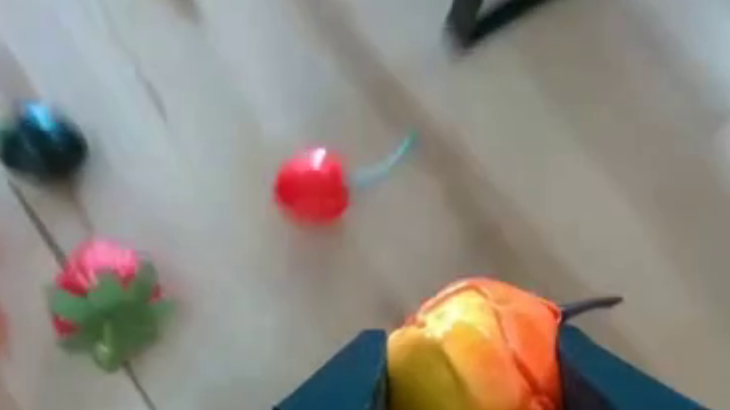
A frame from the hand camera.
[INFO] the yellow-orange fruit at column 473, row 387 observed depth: 8.7 centimetres
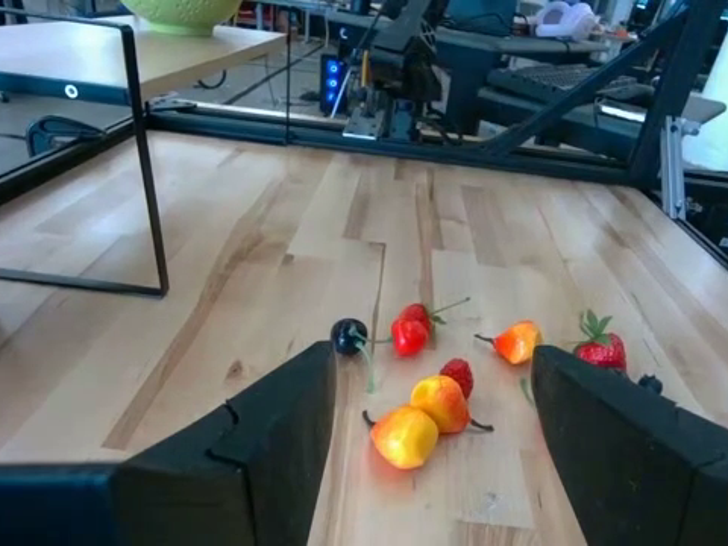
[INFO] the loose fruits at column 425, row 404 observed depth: 27.2 centimetres
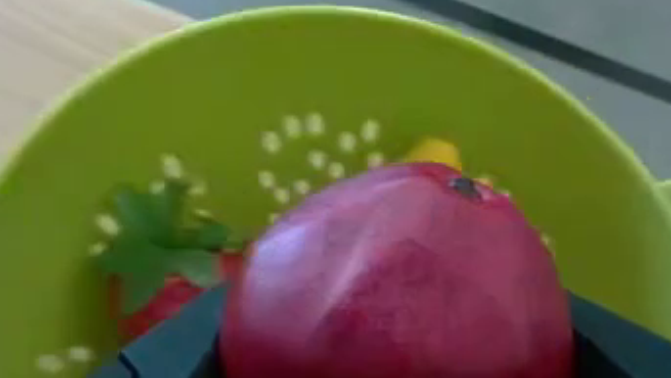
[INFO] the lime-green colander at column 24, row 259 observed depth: 12.7 centimetres
